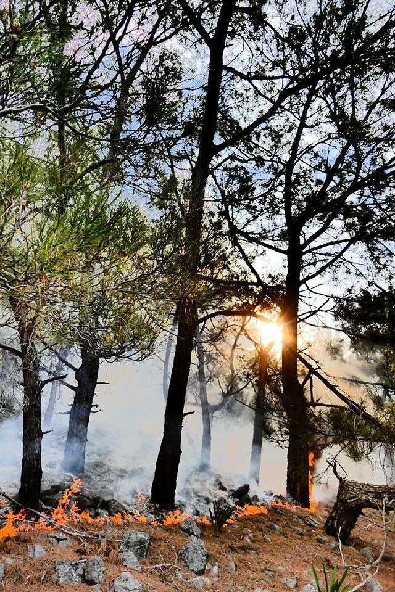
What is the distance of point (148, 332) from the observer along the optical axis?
3.64 metres

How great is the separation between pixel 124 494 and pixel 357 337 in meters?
4.43

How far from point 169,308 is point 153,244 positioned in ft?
2.26

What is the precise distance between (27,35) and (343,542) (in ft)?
15.7

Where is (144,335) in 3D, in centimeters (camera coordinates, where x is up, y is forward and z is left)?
(-37, 364, 51)

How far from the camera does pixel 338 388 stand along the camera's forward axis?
16.8 feet

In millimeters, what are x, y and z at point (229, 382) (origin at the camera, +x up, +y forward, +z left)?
(-2753, 12266, -1036)

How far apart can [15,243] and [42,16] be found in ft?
4.34

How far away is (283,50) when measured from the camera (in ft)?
16.1

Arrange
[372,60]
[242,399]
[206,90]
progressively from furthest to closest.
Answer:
1. [242,399]
2. [206,90]
3. [372,60]

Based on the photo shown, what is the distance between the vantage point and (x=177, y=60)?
14.8 feet

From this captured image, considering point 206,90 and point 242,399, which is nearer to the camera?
point 206,90

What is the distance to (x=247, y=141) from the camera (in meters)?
5.85

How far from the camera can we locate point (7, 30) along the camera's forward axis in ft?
5.99

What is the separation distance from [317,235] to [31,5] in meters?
4.74

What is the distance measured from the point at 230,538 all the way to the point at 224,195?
4.53 metres

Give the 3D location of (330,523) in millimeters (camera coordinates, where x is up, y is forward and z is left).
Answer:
(-2448, 4129, -1432)

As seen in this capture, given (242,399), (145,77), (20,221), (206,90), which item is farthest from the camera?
(242,399)

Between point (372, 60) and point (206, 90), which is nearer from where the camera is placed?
point (372, 60)

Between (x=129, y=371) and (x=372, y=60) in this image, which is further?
(x=129, y=371)

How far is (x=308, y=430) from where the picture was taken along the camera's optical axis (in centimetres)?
424

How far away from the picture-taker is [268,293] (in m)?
6.43

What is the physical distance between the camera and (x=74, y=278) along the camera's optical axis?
234 centimetres
